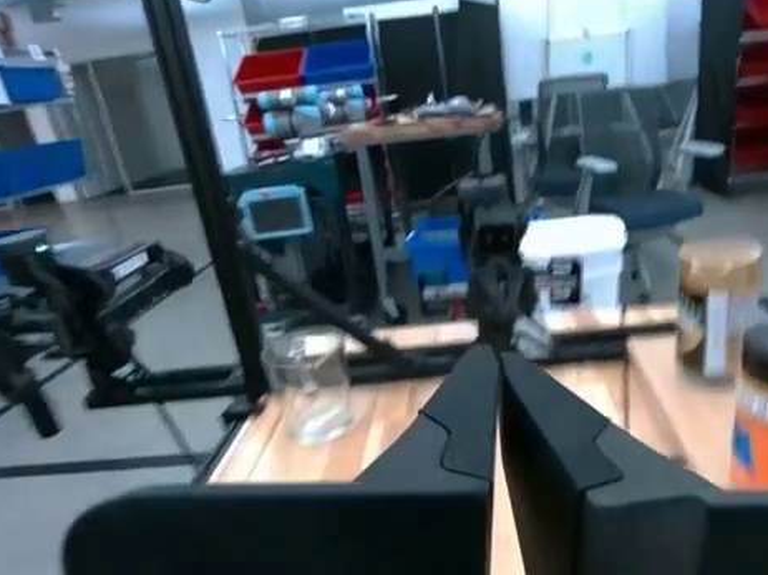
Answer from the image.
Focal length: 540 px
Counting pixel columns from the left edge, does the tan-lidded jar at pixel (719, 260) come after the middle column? yes
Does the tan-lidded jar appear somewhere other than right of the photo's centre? no
